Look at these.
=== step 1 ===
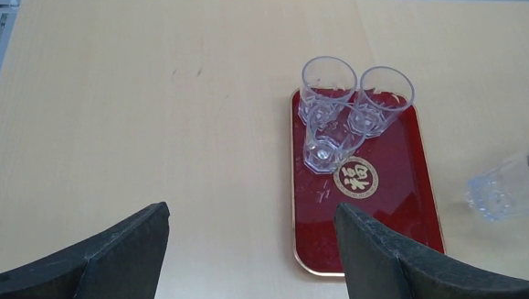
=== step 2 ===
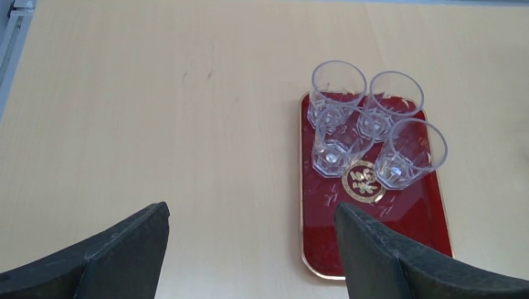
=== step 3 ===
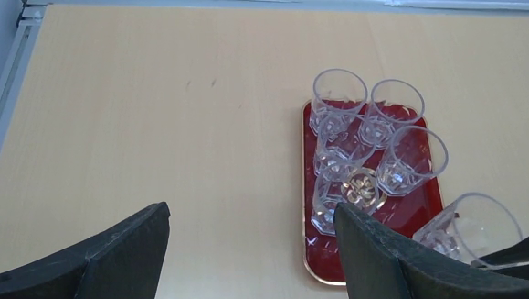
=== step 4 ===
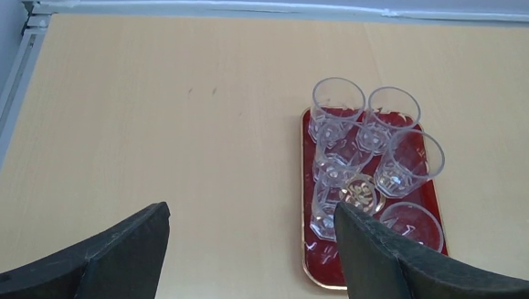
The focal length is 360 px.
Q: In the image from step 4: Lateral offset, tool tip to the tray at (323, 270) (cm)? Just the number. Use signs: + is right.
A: 6.7
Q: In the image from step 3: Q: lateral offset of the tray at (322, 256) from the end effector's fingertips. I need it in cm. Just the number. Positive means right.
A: 6.6
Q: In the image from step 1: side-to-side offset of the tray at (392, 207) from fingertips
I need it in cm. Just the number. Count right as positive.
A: 15.3
